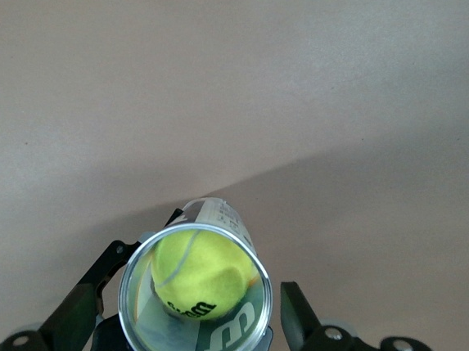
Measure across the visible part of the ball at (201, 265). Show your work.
Actual size ≈ 5.5 cm
Edges: (174, 311), (220, 236)
Apparent size = √((220 − 174)² + (311 − 236)²) = 88 px
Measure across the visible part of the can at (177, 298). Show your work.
Actual size ≈ 8.5 cm
Edges: (121, 325), (259, 261)
Apparent size = √((259 − 121)² + (325 − 261)²) = 152 px
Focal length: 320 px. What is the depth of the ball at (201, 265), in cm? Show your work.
Depth = focal length × actual size / apparent size = 320 × 5.5 / 88 = 20.0 cm
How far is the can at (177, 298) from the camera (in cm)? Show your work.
Depth = focal length × actual size / apparent size = 320 × 8.5 / 152 = 17.9 cm
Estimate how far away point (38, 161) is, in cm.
36.0
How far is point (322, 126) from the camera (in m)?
0.340
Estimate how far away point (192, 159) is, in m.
0.352
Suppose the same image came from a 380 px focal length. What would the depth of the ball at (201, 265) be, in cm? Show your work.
Depth = focal length × actual size / apparent size = 380 × 5.5 / 88 = 23.8 cm
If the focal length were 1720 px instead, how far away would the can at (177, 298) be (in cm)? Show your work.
Depth = focal length × actual size / apparent size = 1720 × 8.5 / 152 = 96.2 cm
